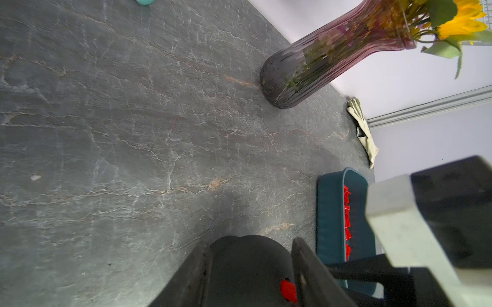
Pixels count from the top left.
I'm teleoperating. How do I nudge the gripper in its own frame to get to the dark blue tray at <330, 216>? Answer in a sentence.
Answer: The gripper should go 16.9 centimeters right, 18.5 centimeters down and 19.8 centimeters forward.
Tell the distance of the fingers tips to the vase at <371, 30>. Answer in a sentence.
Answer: The separation between the fingertips and the vase at <371, 30> measures 27.4 centimeters.
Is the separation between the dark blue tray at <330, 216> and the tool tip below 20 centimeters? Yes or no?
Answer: no
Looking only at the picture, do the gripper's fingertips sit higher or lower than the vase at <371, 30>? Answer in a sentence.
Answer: The gripper's fingertips are lower in the picture.
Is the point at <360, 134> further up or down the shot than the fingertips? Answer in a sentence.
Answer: In the shot, the point at <360, 134> appears further up.
